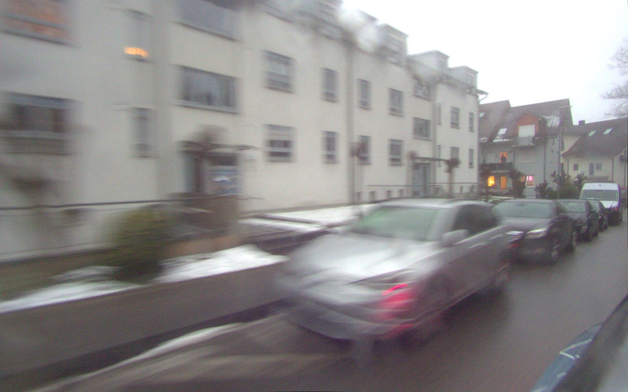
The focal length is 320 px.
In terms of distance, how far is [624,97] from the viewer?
38.6 meters

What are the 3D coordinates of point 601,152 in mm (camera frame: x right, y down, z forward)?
(46794, -6204, 52120)

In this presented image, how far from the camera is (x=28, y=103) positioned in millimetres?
8054

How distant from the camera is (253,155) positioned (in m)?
12.2

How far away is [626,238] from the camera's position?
1212 centimetres

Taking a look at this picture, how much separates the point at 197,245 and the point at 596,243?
1242 cm

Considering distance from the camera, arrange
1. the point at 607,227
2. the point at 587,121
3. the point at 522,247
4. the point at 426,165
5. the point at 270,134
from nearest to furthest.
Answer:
the point at 522,247 < the point at 270,134 < the point at 607,227 < the point at 426,165 < the point at 587,121

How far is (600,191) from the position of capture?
21907 mm

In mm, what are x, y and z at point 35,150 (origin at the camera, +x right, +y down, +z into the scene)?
(-6813, -990, 8068)

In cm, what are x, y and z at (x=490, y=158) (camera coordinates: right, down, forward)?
(2246, -406, 4034)

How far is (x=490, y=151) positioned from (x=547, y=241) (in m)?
37.7

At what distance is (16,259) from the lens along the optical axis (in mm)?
4762

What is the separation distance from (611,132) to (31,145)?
7433 centimetres

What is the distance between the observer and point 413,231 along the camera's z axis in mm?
5287

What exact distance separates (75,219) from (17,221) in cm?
119

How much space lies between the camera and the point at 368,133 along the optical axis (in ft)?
55.1

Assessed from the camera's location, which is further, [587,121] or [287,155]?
[587,121]

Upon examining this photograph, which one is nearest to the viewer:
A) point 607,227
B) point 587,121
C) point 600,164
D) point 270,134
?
point 270,134

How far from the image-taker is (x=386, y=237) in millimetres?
5539

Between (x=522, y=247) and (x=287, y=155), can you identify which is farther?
(x=287, y=155)

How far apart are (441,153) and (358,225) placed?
767 inches

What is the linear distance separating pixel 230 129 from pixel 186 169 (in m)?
3.02
